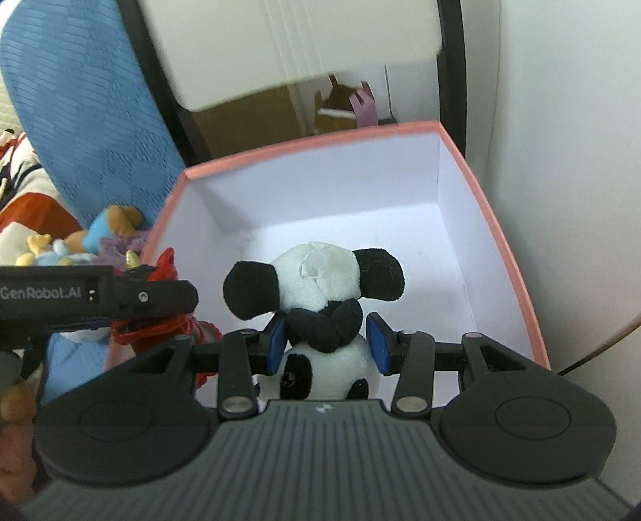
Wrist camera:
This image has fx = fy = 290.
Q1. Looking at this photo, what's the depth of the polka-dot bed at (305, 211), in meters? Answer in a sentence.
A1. This photo doesn't show any polka-dot bed.

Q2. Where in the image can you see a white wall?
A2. (568, 120)

